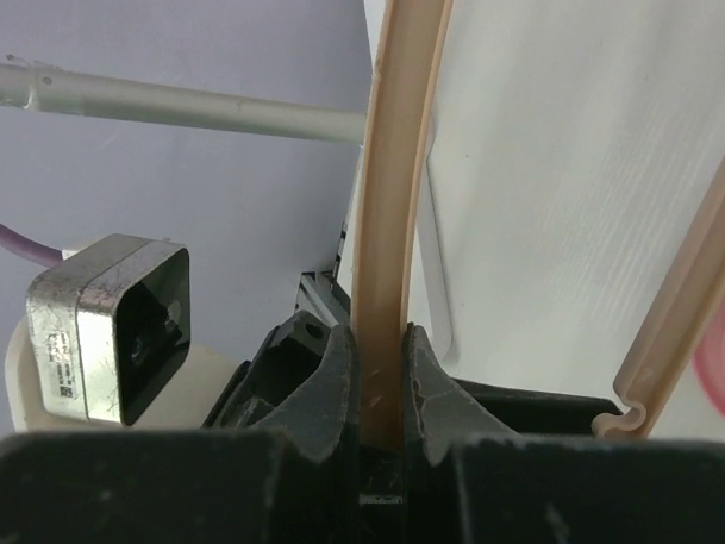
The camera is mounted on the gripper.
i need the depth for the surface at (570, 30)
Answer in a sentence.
Looking through the camera, the surface at (570, 30) is about 0.284 m away.
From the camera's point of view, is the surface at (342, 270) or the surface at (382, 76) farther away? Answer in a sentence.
Of the surface at (382, 76) and the surface at (342, 270), the one with the larger depth is the surface at (342, 270).
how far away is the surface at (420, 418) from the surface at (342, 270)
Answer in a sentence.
Measured in 3D, the distance from the surface at (342, 270) to the surface at (420, 418) is 0.472 m.
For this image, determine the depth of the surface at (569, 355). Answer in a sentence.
The surface at (569, 355) has a depth from the camera of 0.293 m.
